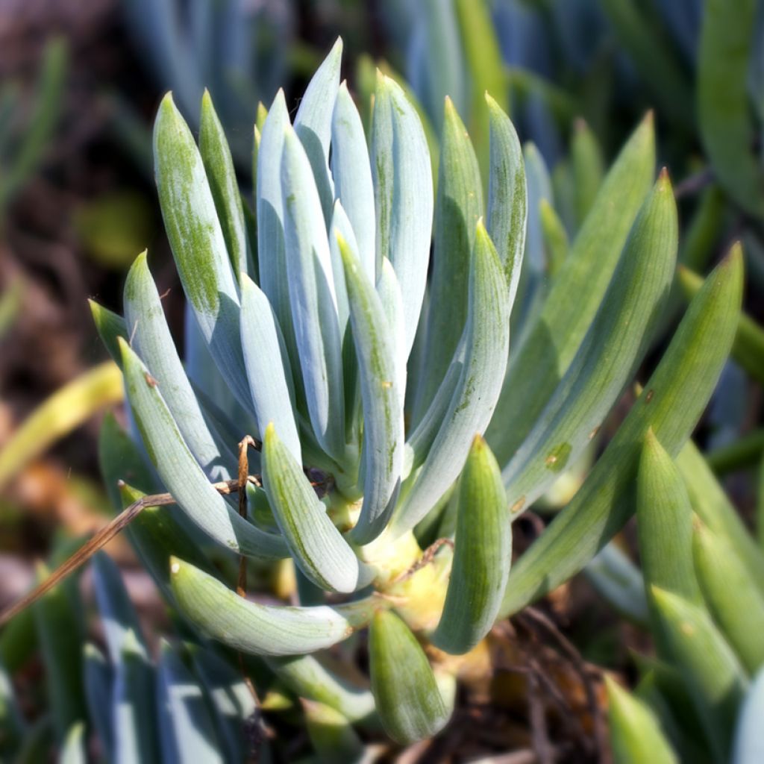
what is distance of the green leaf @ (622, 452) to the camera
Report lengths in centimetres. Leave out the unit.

25.9

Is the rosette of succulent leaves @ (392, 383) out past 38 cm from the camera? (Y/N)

N

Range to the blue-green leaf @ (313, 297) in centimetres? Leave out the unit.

24.6

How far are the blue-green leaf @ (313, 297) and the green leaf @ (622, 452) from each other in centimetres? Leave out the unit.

6.5

